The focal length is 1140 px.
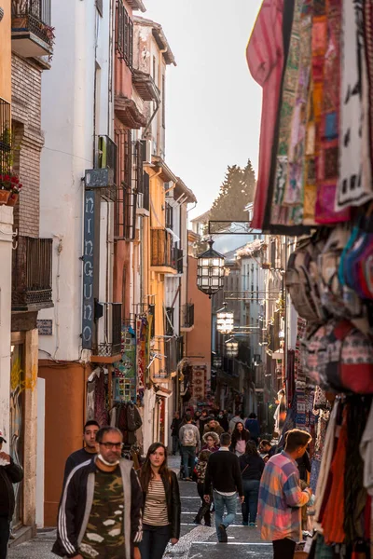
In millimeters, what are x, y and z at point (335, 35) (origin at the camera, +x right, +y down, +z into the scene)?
(673, -1104, 5148)

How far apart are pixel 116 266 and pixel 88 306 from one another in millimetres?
6477

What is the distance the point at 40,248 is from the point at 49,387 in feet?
13.5

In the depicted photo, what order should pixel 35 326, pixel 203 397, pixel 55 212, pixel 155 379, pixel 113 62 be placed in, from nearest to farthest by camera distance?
pixel 35 326 → pixel 55 212 → pixel 113 62 → pixel 155 379 → pixel 203 397

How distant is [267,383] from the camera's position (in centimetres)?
6203

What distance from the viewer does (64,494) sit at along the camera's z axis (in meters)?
8.59

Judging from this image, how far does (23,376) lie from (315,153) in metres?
13.2

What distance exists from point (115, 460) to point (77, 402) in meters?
13.4

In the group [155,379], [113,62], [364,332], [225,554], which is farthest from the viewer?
[155,379]

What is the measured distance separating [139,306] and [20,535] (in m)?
17.9

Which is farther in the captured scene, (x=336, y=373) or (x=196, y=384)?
(x=196, y=384)

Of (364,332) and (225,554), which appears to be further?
(225,554)

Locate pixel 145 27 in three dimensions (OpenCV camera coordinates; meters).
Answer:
(-1.43, -8.69, 39.19)

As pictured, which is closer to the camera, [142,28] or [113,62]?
[113,62]

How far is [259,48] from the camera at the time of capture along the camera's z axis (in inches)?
229

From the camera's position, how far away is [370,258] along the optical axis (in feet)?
14.9

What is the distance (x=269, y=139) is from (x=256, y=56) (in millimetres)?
483

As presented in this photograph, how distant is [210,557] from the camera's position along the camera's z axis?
43.0 ft

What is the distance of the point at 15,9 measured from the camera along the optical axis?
16828 mm

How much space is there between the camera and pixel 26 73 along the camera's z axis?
59.5 feet

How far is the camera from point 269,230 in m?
5.73

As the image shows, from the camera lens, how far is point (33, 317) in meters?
18.1

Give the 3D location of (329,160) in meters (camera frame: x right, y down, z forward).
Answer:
(0.63, -0.53, 5.04)
